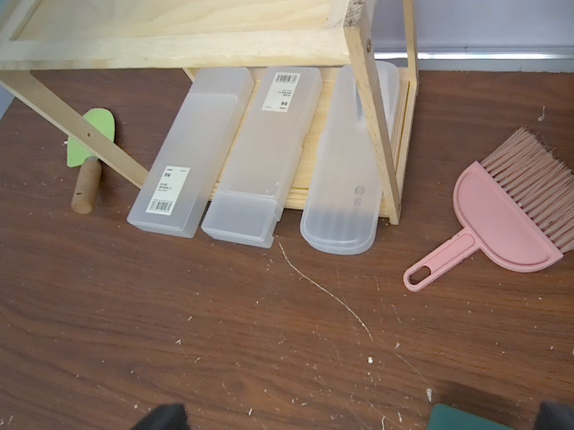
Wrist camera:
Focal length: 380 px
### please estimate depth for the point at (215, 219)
16.2 inches

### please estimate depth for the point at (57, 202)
23.0 inches

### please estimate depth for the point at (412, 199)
15.5 inches

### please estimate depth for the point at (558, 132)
14.6 inches

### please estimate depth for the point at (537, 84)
15.8 inches

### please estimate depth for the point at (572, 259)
12.4 inches

